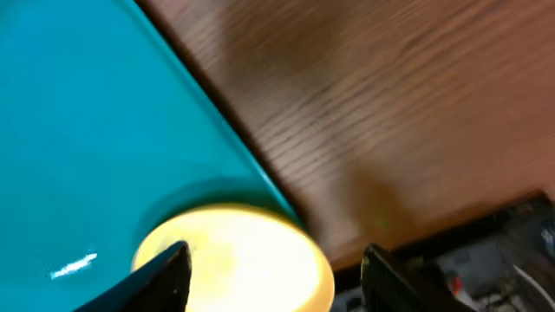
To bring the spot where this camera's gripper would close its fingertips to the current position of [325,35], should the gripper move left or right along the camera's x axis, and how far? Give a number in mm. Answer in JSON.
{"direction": "right", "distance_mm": 34}

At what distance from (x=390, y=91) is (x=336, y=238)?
15.6 cm

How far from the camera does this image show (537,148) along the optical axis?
24.4 centimetres

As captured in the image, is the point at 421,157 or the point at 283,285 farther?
the point at 283,285

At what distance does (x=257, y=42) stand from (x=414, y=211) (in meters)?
0.22

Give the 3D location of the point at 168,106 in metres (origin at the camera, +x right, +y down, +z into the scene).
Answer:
(-0.077, -0.035, 0.202)

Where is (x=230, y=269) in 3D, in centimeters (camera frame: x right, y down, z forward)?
(-4.4, 11.1, 27.3)

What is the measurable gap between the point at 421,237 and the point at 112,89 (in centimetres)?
30.9

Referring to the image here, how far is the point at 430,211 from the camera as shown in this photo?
0.28m

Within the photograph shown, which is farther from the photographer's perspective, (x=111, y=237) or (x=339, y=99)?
(x=111, y=237)

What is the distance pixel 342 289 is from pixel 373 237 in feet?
0.24

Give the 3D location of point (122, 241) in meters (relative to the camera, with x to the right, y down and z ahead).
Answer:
(-0.144, 0.082, 0.265)

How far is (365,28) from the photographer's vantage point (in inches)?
7.29

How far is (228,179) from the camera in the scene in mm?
238

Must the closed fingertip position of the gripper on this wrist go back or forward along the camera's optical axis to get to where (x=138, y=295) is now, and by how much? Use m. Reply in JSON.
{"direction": "back", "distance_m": 0.033}

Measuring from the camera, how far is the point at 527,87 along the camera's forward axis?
0.702ft

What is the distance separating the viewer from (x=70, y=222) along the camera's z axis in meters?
0.25

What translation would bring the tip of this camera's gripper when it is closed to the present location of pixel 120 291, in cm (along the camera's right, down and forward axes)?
(-3.4, -0.5, -3.4)

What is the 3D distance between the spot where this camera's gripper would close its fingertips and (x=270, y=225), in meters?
0.15

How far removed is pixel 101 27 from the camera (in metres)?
0.17

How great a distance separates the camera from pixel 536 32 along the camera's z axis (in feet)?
0.64

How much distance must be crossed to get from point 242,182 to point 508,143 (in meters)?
0.23

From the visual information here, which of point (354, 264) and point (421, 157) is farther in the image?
point (354, 264)

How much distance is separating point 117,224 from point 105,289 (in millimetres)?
95

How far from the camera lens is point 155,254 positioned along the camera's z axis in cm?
25.3
